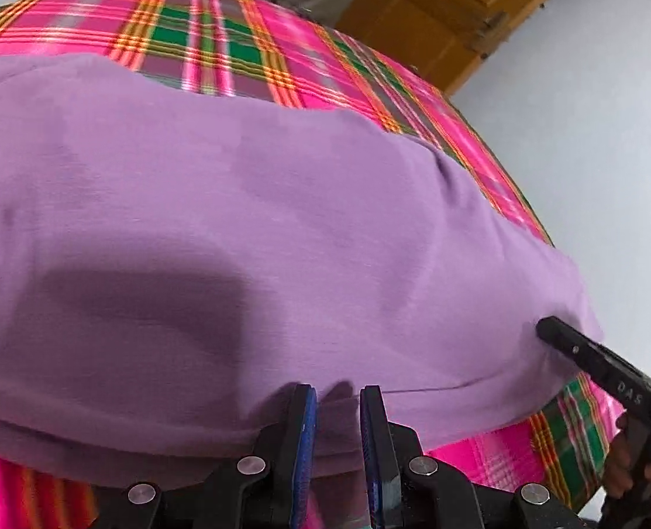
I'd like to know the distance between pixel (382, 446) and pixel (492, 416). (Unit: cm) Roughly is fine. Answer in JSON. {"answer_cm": 13}
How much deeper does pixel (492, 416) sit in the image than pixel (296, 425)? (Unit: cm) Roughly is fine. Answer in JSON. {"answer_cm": 9}
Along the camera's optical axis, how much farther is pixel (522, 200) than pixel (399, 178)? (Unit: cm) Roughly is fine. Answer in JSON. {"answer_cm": 34}
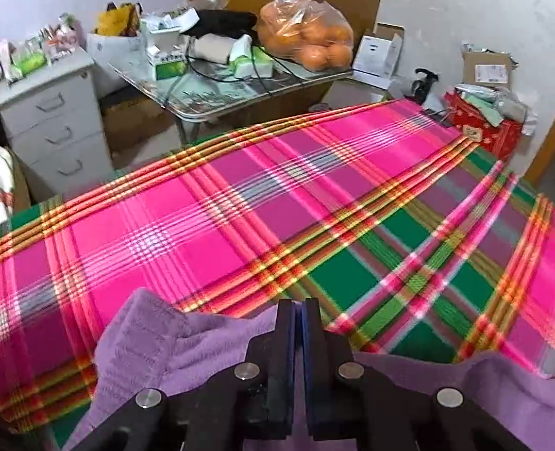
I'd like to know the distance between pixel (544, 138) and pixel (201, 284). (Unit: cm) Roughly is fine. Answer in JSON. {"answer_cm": 139}
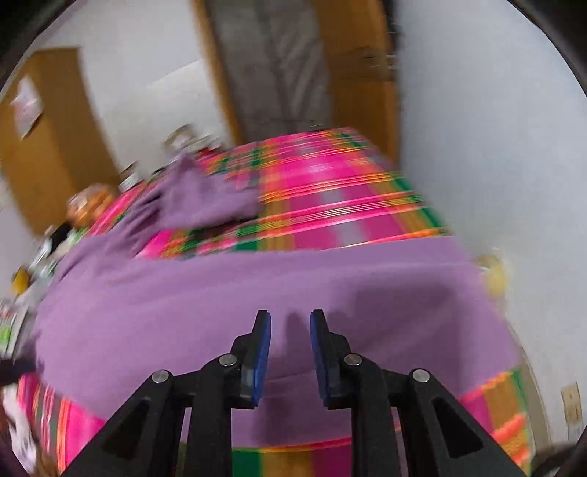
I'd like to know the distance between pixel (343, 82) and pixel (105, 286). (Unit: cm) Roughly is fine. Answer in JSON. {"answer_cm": 153}
